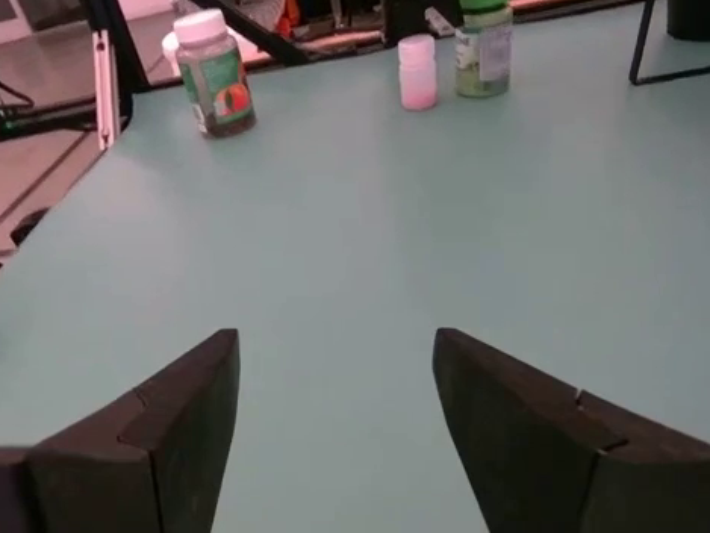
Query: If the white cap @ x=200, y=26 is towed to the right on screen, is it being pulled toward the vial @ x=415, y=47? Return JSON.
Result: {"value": "yes"}
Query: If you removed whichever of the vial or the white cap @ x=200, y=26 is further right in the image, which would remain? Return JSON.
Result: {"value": "the white cap"}
